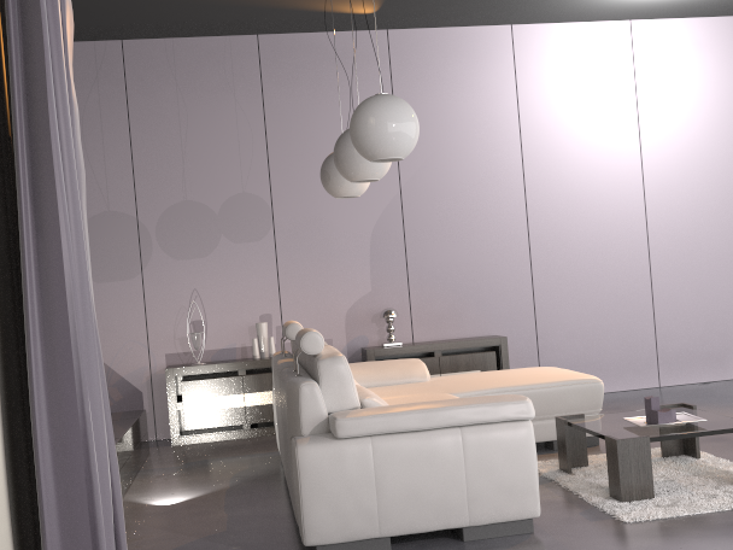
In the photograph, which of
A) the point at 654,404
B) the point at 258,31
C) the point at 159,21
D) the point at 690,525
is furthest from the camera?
the point at 258,31

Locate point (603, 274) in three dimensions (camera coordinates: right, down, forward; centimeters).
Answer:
(191, -1, 852)

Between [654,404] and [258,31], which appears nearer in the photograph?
[654,404]

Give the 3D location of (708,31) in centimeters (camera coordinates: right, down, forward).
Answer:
(282, -200, 867)

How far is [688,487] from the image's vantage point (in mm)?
4634

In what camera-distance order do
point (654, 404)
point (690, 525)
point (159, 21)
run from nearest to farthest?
point (690, 525), point (654, 404), point (159, 21)

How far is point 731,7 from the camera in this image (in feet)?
27.6

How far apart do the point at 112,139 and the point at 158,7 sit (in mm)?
1217

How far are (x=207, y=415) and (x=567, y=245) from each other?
10.2 feet

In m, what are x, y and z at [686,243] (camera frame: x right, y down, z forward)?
(2.63, -0.26, 8.61)

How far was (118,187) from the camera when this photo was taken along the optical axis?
8113 mm

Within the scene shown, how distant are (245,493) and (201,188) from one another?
10.6ft

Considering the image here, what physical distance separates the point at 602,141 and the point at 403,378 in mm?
3142

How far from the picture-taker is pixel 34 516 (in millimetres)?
2617

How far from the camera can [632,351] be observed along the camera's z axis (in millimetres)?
8538

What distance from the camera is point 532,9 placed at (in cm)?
803

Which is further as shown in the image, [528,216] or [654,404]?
[528,216]

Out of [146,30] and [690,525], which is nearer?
[690,525]

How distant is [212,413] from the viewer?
773 cm

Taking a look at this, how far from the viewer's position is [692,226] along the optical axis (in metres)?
8.62

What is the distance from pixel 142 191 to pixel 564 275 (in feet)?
10.9

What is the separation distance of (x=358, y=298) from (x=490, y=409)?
167 inches

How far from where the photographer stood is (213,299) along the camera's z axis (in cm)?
817
